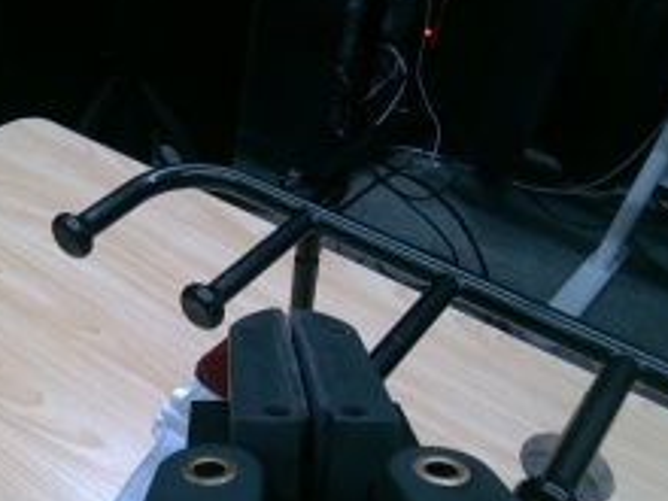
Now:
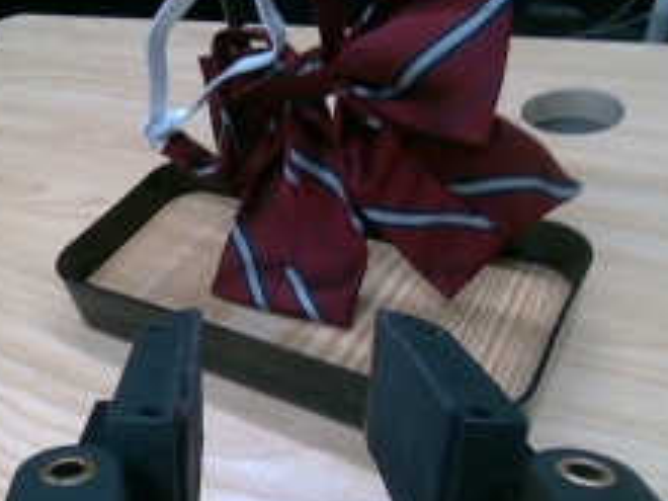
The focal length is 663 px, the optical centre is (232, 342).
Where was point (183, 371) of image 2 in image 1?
on the gripper
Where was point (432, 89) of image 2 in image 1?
out of view
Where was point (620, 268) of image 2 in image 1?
out of view
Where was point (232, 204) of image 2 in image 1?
out of view
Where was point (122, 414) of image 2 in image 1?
on the gripper
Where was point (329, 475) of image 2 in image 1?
out of view
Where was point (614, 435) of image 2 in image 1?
out of view
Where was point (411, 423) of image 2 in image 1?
on the gripper
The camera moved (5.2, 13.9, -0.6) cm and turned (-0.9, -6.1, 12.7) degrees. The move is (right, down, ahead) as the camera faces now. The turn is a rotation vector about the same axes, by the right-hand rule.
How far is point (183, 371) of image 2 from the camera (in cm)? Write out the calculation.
Match in image 1: it moves with the camera, so can't triangulate
Depth by eye ~ 8.7 cm
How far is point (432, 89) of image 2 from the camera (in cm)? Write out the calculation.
Match in image 1: out of view, so can't triangulate
Depth by eye ~ 20.0 cm
